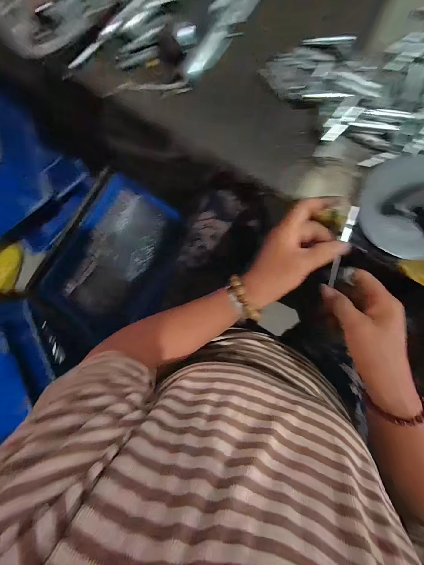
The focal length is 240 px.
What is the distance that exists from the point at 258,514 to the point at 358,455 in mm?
142

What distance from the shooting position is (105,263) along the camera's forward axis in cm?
61.8

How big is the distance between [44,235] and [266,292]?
1.062 meters

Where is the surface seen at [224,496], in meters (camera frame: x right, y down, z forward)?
(0.009, 0.154, 0.174)

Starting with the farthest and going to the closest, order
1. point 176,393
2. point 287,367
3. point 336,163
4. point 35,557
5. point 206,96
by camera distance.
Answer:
point 206,96 > point 287,367 > point 336,163 > point 176,393 > point 35,557

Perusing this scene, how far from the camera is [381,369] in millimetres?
265

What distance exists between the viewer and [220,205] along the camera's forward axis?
1.329ft

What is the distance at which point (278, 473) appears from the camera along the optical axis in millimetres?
206

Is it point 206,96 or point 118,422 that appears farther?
point 206,96

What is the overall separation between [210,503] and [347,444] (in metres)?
0.165

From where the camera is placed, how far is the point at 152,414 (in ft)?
0.723

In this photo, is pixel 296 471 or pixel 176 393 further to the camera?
pixel 176 393

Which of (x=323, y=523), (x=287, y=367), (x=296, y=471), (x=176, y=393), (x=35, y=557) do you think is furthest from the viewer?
(x=287, y=367)

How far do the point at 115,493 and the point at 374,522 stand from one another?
208mm

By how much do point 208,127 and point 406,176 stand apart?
375 mm

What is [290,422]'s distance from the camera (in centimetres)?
25.3

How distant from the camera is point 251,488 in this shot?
0.185 meters

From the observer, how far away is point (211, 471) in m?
0.187

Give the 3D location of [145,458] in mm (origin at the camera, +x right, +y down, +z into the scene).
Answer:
(-50, 133, 183)

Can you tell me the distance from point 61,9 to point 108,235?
37.6 centimetres

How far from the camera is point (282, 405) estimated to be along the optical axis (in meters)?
0.267

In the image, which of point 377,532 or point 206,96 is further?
point 206,96

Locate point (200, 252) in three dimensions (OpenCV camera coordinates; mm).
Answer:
(-21, -54, 433)
